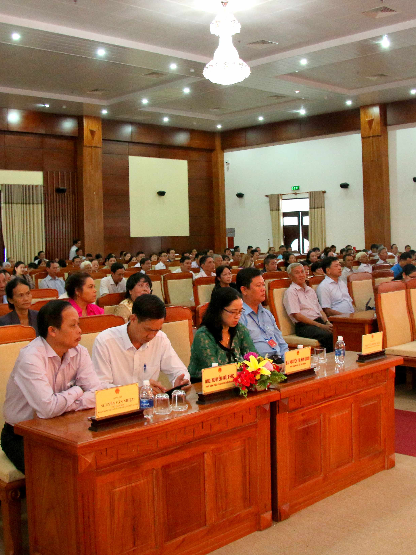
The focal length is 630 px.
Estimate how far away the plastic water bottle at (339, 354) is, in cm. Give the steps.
Edge pixels: (339, 335), (339, 368)
Physical size ≈ 19.0 cm
Apparent size = 368 - 335 = 33 px
Depth = focal length · physical size / apparent size = 630 · 19.0 / 33 = 362.7 cm
